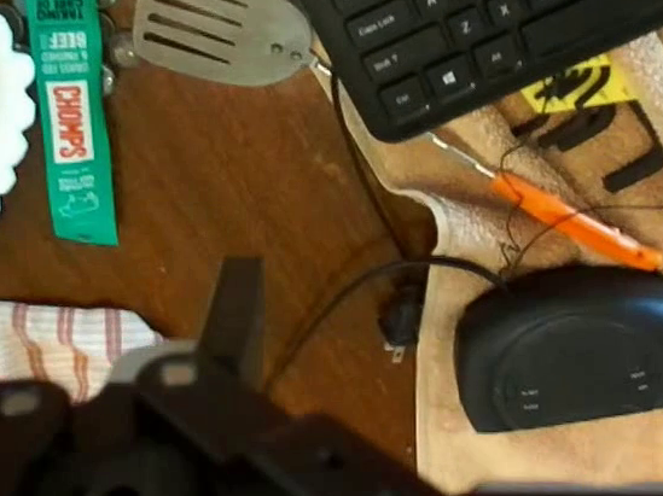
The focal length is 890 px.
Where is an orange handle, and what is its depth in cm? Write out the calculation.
Location: (599, 238)
Opposite edges: (493, 180), (659, 269)
Span in the image = sqrt((659 - 493)**2 + (269 - 180)**2) = 188 px
Real span ~ 10.6 cm
Depth = focal length * real span / span in the image = 890 * 10.6 / 188 = 50.2 cm
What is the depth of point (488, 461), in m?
0.575
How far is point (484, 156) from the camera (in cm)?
46.6
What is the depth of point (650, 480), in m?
0.585
